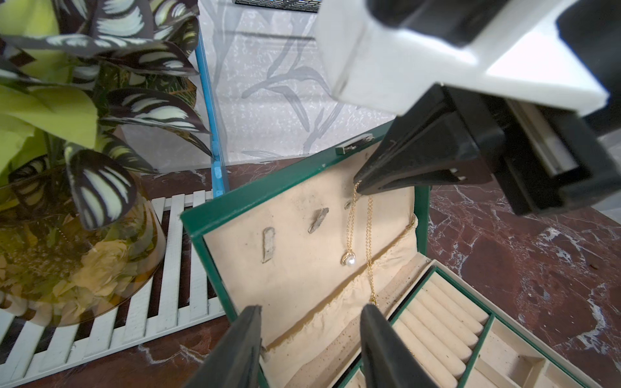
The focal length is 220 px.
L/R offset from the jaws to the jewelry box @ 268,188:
left 1.0 inches
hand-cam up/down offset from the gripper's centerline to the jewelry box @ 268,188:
up 1.3 inches
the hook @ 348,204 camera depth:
7.4 inches
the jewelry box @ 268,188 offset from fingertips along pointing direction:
2.2 inches
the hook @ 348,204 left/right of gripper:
right
